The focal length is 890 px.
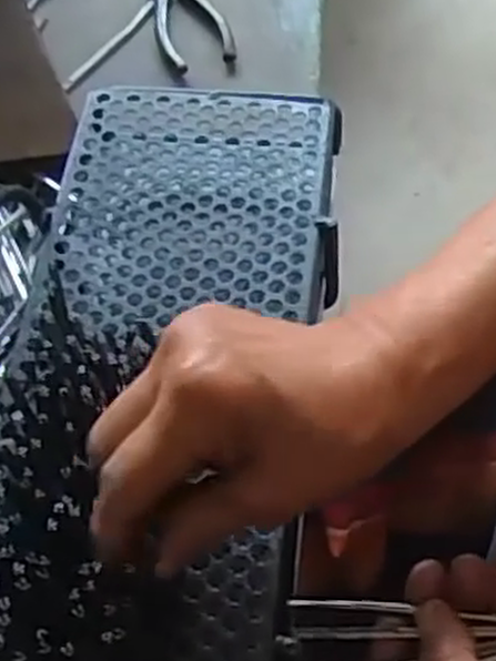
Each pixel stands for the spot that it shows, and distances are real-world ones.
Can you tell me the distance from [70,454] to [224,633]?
9.7cm

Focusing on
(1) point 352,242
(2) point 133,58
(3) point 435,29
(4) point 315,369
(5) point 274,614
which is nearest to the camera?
(4) point 315,369

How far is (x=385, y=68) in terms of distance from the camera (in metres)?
1.34

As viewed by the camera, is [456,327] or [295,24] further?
[295,24]

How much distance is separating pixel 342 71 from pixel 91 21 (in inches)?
29.32

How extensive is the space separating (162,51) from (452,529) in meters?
0.39

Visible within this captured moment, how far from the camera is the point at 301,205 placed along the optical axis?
475 mm

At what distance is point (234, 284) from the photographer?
0.45 m

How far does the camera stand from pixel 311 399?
0.29 m

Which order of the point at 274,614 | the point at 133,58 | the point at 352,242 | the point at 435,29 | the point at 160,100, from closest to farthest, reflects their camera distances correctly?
1. the point at 274,614
2. the point at 160,100
3. the point at 133,58
4. the point at 352,242
5. the point at 435,29

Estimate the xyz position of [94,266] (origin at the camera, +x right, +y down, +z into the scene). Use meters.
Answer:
(-0.078, -0.033, 0.461)

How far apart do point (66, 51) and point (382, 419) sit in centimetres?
46.0

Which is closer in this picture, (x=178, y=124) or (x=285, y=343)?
(x=285, y=343)

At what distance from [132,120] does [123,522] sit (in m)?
0.29

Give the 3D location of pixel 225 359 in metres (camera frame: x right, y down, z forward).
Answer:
(-0.007, 0.009, 0.281)

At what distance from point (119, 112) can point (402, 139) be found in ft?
2.76

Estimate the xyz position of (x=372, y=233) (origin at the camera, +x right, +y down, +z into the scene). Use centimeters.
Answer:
(17.0, -13.2, 120.4)

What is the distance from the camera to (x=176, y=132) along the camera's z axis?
0.51 metres

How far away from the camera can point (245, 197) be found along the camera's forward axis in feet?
1.57

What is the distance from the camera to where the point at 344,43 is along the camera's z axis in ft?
4.49

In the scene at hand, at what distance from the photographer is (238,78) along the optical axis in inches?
24.95

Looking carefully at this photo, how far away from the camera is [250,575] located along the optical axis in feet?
1.21

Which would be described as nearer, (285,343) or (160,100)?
(285,343)
